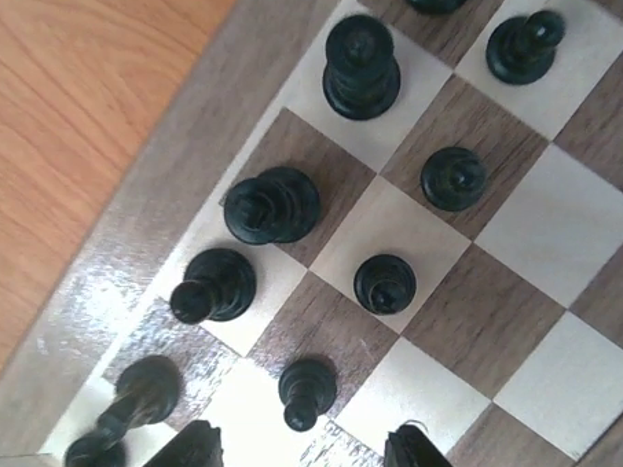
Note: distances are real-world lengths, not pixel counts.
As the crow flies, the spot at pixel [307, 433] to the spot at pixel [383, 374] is 2.7 centimetres.
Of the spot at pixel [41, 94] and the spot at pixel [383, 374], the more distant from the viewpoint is the spot at pixel [41, 94].
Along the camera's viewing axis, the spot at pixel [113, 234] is 14.7 centimetres out.
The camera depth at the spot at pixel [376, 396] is 14.4 centimetres.
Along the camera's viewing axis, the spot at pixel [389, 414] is 14.4 centimetres out.
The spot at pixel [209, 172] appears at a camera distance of 14.3 centimetres.
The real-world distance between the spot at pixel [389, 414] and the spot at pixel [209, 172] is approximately 8.1 centimetres.
